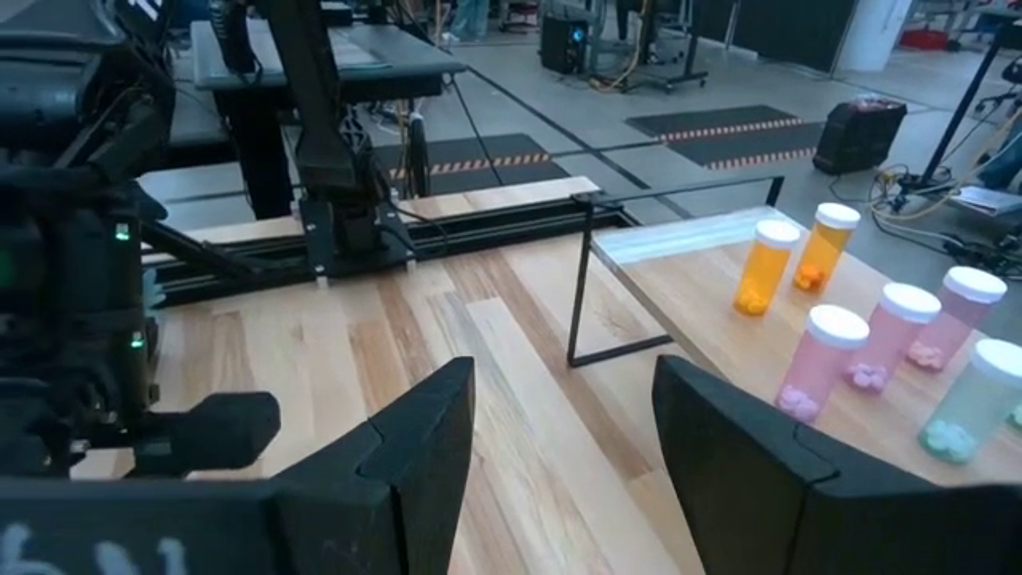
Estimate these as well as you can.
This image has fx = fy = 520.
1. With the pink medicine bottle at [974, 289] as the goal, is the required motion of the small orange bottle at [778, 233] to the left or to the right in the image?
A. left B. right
B
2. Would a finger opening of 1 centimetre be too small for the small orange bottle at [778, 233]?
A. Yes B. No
A
